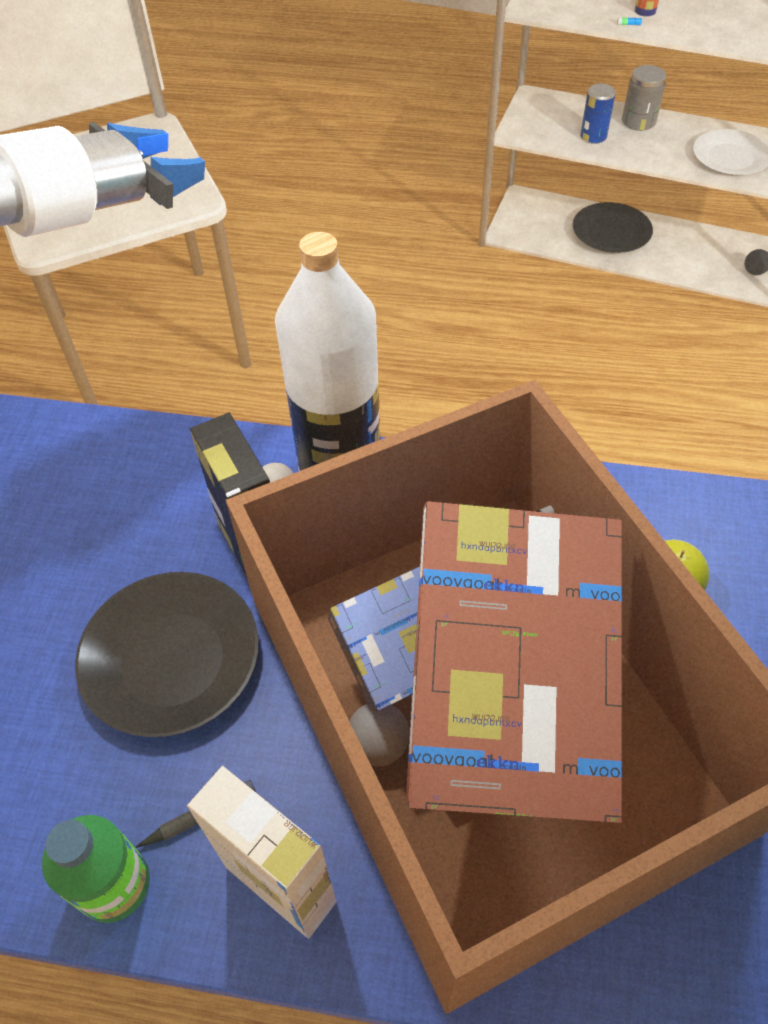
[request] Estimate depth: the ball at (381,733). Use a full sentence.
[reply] From the viewpoint of this photo, the ball at (381,733) is 761mm away.
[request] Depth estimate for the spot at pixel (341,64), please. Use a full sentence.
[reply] In this image, the depth of the spot at pixel (341,64) is roughly 3066mm.
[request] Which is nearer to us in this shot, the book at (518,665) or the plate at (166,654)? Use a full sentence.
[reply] When the book at (518,665) and the plate at (166,654) are compared by distance to the camera, the closer is the book.
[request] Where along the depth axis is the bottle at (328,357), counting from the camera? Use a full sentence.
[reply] Looking through the camera, the bottle at (328,357) is about 773mm away.
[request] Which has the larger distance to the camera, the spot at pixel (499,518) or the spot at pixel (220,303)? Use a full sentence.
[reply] As for the spot at pixel (499,518) and the spot at pixel (220,303), the farther away is the spot at pixel (220,303).
